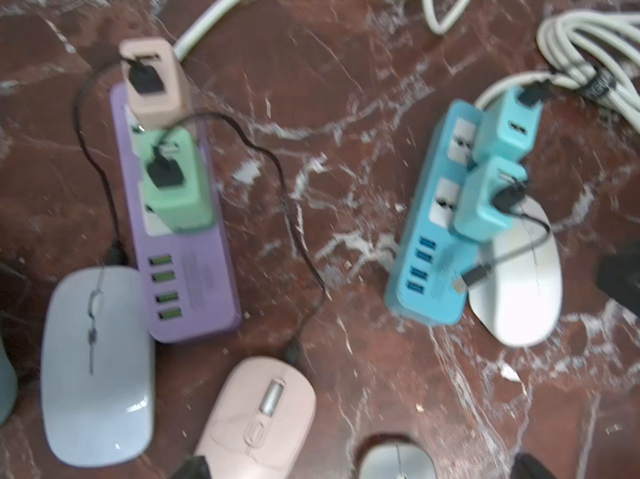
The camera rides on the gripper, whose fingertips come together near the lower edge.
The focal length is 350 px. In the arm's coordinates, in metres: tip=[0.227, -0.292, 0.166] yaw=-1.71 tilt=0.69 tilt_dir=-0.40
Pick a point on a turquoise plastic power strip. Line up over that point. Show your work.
Turquoise plastic power strip: at (437, 254)
Going straight down, the gripper lands at: (315, 399)
Gap right in the picture ≈ 0.084 m
Gap up in the picture ≈ 0.092 m
Picture right, in the arm's axes = (cos(yaw), sin(yaw)) = (cos(-1.71), sin(-1.71)) = (-0.139, -0.990)
Picture up, in the arm's axes = (-sin(yaw), cos(yaw)) = (0.990, -0.139)
Move = gap right * picture right + gap up * picture up = 0.084 * (-0.139, -0.990) + 0.092 * (0.990, -0.139) = (0.079, -0.096) m
New position = tip + move = (0.227, -0.292) + (0.079, -0.096) = (0.306, -0.388) m
Length of the move = sqrt(0.079^2 + (-0.096)^2) = 0.124 m
Already lined up (within 0.02 m)? 0.124 >= 0.02, so no
